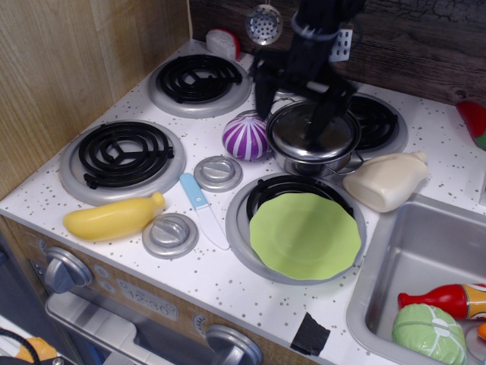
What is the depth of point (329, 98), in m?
0.41
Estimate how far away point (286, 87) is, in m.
0.43
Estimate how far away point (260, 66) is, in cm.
42.2
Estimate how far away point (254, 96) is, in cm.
43.9
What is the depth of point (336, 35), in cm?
37.0
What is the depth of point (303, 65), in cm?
39.4
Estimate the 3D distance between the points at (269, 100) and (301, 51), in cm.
7.9
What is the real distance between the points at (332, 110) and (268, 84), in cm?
6.3
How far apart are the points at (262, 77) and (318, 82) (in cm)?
5.2
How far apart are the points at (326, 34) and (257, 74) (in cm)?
7.8
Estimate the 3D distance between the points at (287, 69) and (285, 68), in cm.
0.2
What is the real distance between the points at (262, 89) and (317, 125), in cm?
6.1
